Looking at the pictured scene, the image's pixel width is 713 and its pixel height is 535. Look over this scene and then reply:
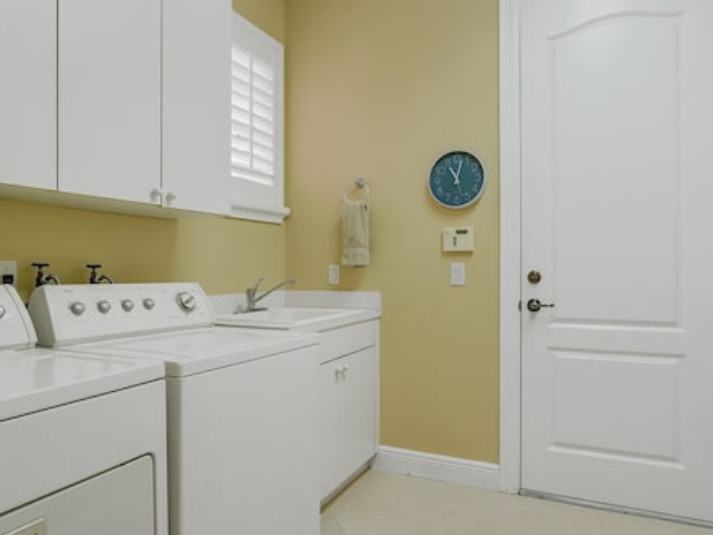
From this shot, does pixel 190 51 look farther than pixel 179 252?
No

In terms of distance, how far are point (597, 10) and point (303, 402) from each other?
7.17 feet

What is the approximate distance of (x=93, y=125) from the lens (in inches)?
60.4

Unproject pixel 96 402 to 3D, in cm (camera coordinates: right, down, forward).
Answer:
(-54, 28, 109)

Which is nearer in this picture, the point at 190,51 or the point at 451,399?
the point at 190,51

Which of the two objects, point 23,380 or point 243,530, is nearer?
point 23,380

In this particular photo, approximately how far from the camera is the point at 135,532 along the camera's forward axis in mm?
1176

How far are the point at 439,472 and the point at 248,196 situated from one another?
1754 mm

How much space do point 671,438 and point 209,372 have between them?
2.05m

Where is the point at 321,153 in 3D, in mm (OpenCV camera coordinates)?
(-208, -675, 3072)

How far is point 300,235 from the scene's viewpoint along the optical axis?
3.14 m

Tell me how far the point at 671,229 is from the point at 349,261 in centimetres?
151

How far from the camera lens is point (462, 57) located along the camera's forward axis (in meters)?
2.70

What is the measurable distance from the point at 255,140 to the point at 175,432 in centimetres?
192

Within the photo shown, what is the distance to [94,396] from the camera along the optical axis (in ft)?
3.56

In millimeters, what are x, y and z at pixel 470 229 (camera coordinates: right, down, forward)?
(577, -196, 2695)

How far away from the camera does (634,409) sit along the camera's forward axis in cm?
242

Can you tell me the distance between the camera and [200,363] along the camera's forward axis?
1.34 metres

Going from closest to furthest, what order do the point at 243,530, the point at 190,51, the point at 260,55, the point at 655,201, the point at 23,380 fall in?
the point at 23,380, the point at 243,530, the point at 190,51, the point at 655,201, the point at 260,55

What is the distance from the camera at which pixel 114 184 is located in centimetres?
163

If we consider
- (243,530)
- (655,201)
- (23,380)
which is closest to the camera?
(23,380)

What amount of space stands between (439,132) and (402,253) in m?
0.67

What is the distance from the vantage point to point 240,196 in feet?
9.06
